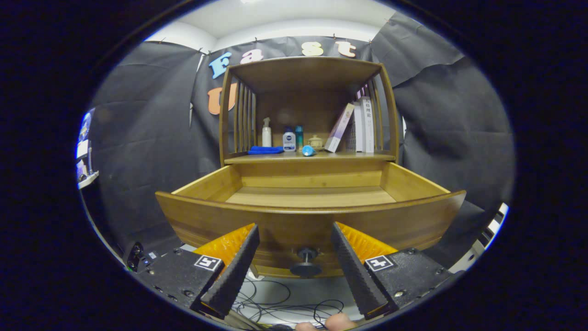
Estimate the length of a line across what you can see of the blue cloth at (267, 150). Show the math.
Actual size: about 14.1 cm
Endpoints: (250, 150), (283, 150)
Size in pixels = 283 - 250 = 33 px
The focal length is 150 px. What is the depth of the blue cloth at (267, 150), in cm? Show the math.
Distance = focal length * actual size / size in pixels = 150 * 14.1 / 33 = 64.1 cm
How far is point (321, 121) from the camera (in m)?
0.708
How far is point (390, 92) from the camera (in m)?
0.340
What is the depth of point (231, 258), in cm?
7.6
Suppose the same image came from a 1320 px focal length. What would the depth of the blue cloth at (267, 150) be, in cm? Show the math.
Distance = focal length * actual size / size in pixels = 1320 * 14.1 / 33 = 564.0 cm
